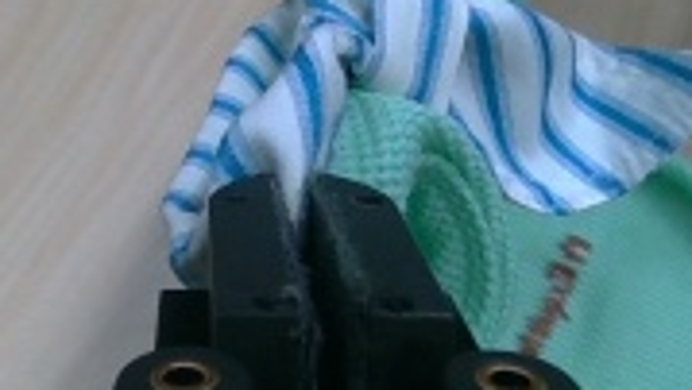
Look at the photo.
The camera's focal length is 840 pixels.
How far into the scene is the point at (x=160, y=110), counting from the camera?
10.8 inches
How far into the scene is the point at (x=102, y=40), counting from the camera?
11.6 inches
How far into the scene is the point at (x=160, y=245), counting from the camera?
9.5 inches
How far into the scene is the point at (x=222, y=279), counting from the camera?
3.2 inches
